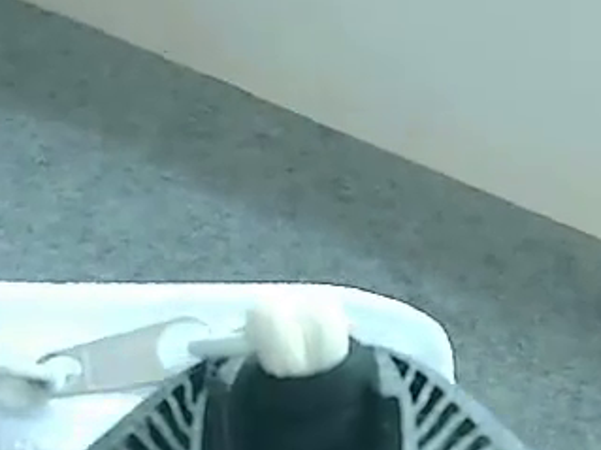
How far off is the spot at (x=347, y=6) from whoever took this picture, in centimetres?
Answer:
52.9 centimetres
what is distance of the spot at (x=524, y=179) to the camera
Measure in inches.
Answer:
20.5 inches
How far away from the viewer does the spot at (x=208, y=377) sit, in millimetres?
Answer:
124 millimetres
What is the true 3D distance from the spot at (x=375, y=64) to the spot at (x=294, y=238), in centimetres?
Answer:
13.4 centimetres
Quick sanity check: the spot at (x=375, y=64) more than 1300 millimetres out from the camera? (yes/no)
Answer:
No
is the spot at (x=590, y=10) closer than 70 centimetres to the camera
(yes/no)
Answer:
Yes
